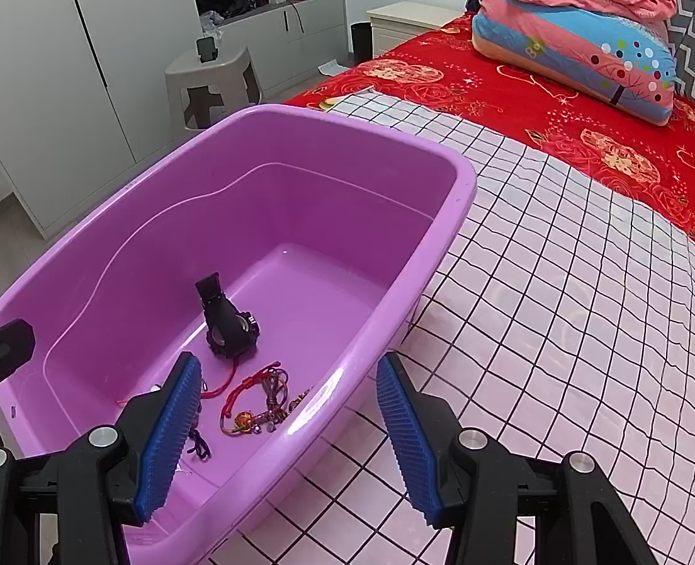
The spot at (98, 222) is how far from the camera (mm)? I'd say 268 mm.
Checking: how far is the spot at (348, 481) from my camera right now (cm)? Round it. The spot at (348, 481) sits about 31 cm away.
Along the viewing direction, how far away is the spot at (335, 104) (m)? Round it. Approximately 0.74 m.
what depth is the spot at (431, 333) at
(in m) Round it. The depth is 0.41 m.
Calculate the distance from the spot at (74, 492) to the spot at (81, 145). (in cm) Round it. 162 cm or so.
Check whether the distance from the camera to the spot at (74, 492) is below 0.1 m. Yep.
